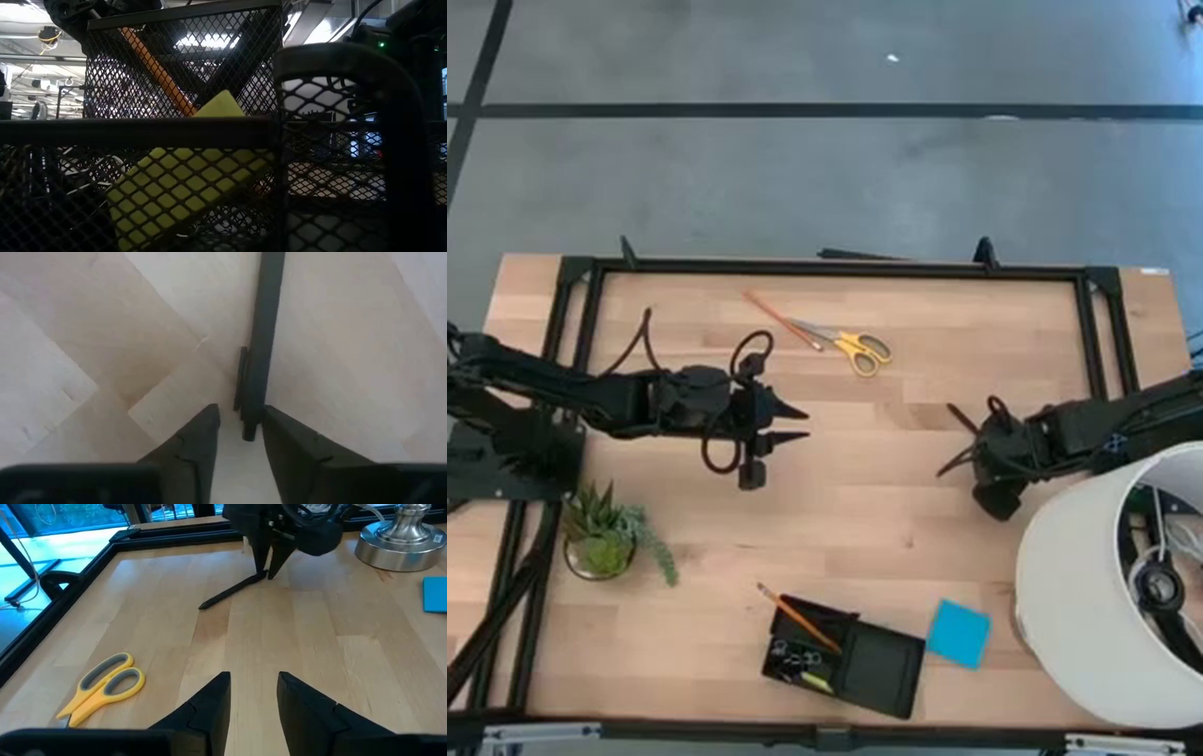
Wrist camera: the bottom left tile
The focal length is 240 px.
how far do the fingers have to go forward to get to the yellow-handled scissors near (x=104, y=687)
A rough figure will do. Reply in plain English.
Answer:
I'd say 15 centimeters.
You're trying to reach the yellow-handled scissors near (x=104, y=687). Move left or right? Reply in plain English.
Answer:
Left, no doubt.
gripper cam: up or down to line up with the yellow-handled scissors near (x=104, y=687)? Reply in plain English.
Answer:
Nudge it down.
